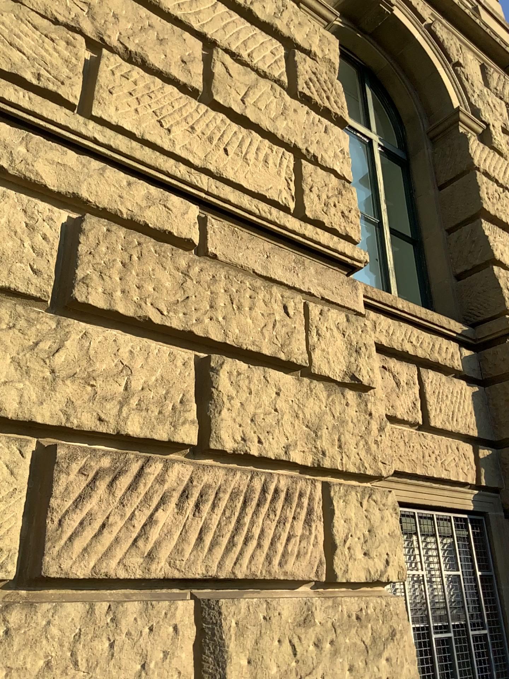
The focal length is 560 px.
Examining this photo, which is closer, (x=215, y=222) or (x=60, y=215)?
(x=60, y=215)

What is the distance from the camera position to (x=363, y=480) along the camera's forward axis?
304cm

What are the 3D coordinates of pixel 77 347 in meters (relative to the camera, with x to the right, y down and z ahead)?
(-0.67, 0.06, 2.15)

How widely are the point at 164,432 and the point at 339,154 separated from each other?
250 centimetres

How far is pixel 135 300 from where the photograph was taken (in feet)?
7.87

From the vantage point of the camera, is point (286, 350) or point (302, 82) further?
point (302, 82)

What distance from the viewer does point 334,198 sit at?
3.65m

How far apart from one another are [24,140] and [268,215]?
134cm

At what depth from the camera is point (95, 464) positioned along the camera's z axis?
201 centimetres

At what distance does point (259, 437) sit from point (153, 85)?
193 centimetres

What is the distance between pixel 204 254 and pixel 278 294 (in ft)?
1.51

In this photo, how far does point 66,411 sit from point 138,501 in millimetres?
416

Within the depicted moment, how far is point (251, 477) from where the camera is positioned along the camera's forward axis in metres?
2.41

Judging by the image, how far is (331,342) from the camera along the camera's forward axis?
310cm

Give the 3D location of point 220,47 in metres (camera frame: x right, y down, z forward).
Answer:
(-0.21, -1.75, 3.47)

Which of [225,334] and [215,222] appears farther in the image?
[215,222]

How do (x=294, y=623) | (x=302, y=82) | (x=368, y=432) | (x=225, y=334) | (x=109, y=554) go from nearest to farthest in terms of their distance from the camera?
(x=109, y=554)
(x=294, y=623)
(x=225, y=334)
(x=368, y=432)
(x=302, y=82)

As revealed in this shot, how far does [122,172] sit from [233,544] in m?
1.71

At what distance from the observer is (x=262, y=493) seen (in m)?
2.40

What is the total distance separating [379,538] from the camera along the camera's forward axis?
2736 mm

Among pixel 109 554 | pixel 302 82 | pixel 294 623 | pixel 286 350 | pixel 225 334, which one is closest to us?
pixel 109 554

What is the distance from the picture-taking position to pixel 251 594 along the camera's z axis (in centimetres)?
221

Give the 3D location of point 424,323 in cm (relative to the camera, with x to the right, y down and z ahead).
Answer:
(129, -7, 427)
